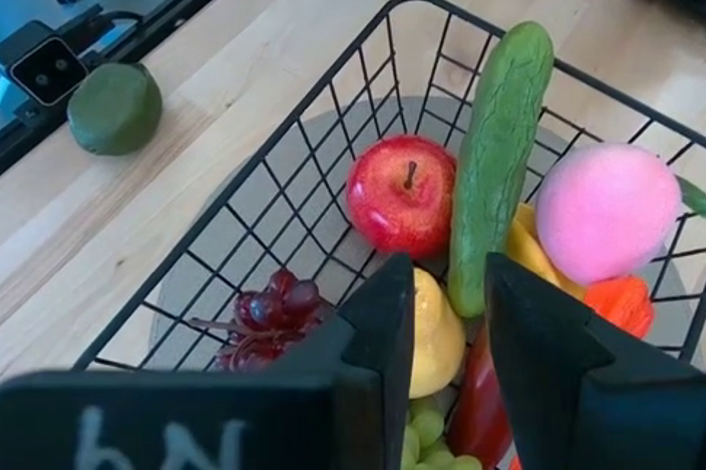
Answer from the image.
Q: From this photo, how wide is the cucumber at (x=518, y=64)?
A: About 37 mm
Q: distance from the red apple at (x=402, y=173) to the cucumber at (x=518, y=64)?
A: About 94 mm
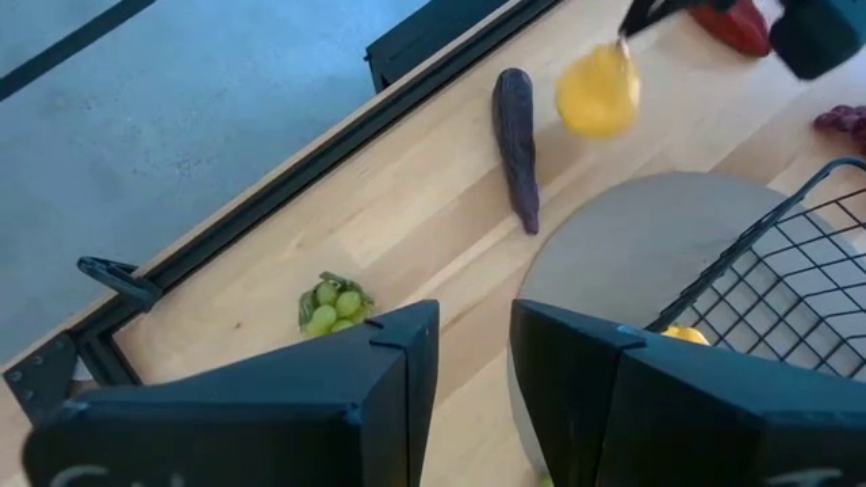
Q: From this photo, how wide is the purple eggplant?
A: About 31 mm
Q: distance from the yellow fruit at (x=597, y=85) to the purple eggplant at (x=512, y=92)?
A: About 88 mm
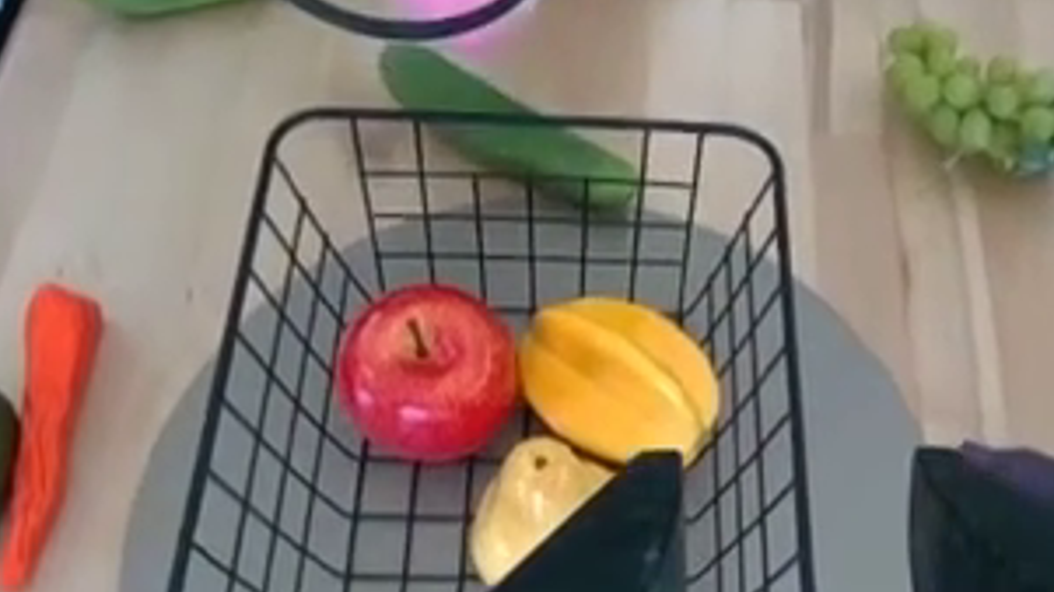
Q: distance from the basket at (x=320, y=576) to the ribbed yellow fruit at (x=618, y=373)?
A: About 165 mm
